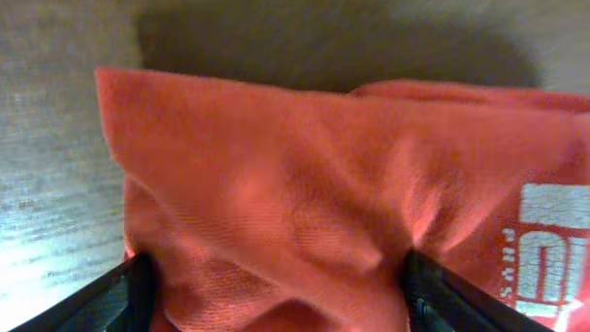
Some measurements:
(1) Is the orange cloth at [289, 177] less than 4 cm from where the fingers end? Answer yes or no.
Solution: Yes.
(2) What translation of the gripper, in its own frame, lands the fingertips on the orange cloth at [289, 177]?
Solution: Right: 0.3 cm, up: 2.8 cm, forward: 0.8 cm.
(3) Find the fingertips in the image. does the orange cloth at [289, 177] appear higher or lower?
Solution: Higher.
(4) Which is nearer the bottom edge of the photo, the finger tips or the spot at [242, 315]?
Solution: The spot at [242, 315].
